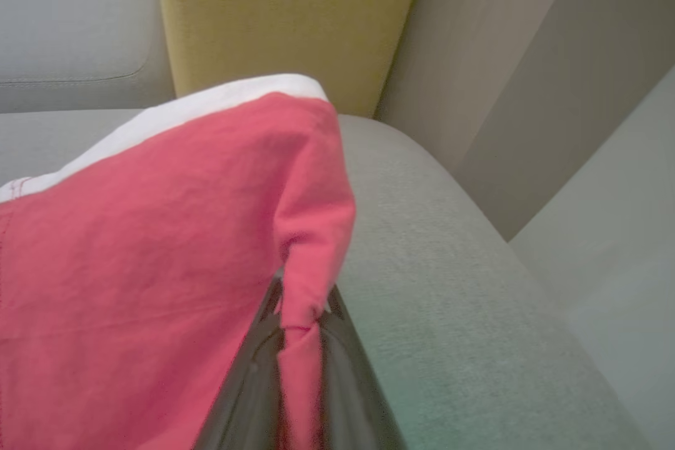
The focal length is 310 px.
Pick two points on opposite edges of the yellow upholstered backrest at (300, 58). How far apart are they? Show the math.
Real size ≈ 29.4 cm
Endpoints: (170, 58), (392, 58)
Size in the image = 392 − 170 = 222 px
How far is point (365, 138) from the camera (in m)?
0.35
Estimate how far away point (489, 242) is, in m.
0.25
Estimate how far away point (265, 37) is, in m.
0.35
